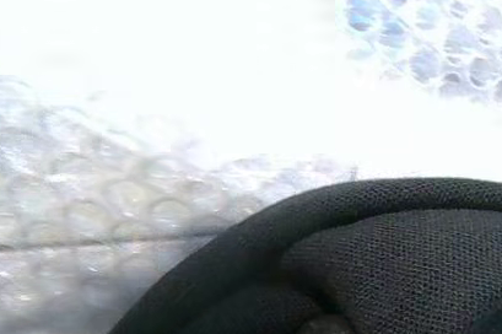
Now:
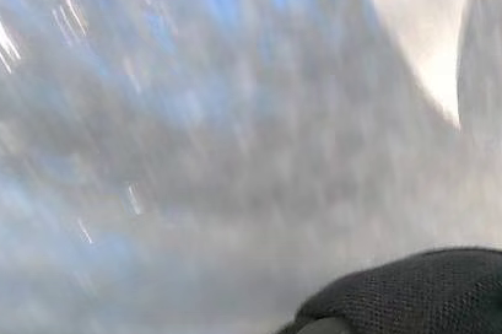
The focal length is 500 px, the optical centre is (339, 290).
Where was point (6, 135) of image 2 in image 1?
out of view
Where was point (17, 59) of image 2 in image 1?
out of view
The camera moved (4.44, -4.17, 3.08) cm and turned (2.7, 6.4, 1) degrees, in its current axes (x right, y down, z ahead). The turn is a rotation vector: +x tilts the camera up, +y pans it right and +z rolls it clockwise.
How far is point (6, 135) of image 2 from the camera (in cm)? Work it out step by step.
In image 1: out of view, so can't triangulate
Estimated depth ~ 7.6 cm
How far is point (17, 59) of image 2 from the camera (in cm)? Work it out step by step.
In image 1: out of view, so can't triangulate
Estimated depth ~ 7.4 cm
